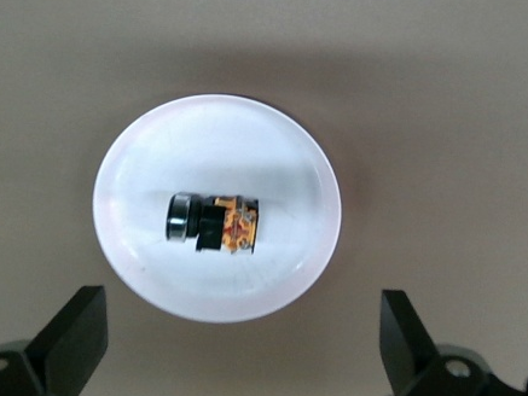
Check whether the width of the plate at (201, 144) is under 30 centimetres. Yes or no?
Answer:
Yes.
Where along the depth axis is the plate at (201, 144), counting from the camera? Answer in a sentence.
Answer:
From the lens, the plate at (201, 144) is about 35.2 centimetres away.
